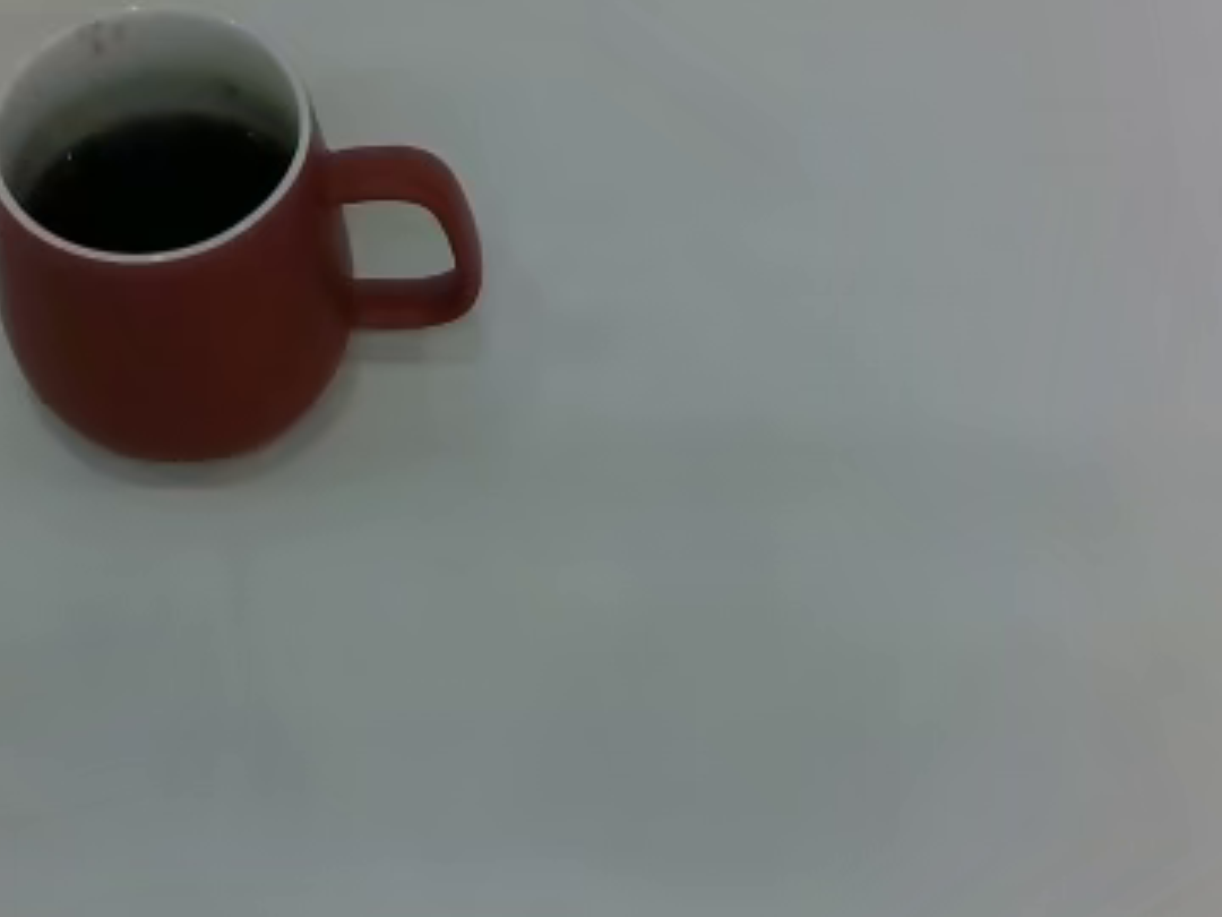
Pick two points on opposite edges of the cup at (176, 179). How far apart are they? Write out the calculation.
Real size: about 11.3 cm
Endpoints: (78, 27), (316, 395)
Size in pixels = sqrt((316 - 78)^2 + (395 - 27)^2) = 438 px
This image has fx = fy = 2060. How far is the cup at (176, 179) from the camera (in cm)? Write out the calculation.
Distance = focal length * real size / size in pixels = 2060 * 11.3 / 438 = 53.1 cm
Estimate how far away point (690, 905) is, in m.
0.505
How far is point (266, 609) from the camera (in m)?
0.546
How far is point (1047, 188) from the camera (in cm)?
61.4
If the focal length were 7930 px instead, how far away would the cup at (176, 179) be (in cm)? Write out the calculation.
Distance = focal length * real size / size in pixels = 7930 * 11.3 / 438 = 204.6 cm
